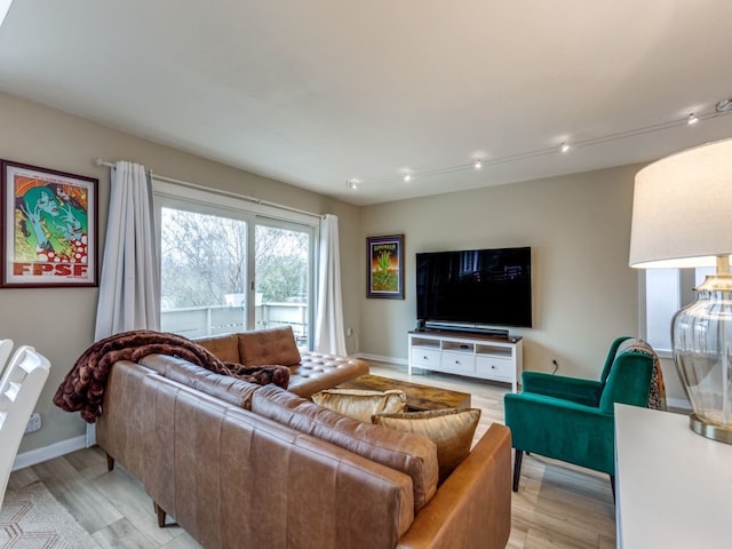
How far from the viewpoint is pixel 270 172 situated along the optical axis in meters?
3.75

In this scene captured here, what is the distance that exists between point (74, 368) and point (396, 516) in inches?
89.5

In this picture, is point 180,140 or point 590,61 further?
point 180,140

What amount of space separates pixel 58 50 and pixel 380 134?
6.65 feet

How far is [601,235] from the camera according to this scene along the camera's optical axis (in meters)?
3.58

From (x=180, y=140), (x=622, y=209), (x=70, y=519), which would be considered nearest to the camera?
(x=70, y=519)

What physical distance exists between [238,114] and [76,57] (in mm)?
902

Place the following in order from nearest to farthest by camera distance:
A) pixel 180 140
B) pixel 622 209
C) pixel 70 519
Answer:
1. pixel 70 519
2. pixel 180 140
3. pixel 622 209

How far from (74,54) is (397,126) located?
2012 mm

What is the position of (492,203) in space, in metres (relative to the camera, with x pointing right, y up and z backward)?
(1.61, 0.91, -4.22)

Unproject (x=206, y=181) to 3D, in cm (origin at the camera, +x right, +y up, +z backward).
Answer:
(-160, 94, -333)

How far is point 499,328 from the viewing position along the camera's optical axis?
4121 mm

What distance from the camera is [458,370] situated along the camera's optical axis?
4.02 m

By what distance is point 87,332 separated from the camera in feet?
8.32

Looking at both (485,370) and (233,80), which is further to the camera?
(485,370)

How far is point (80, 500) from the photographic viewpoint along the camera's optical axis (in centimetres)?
187

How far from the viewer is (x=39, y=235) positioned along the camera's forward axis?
2.30m

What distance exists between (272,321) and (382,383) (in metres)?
1.95

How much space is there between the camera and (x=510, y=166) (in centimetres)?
350

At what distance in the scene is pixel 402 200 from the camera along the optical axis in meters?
4.94

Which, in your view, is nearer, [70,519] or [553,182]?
[70,519]

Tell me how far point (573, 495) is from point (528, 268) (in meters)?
2.41

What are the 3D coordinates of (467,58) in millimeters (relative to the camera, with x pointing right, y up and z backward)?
(556, 1183, -1819)
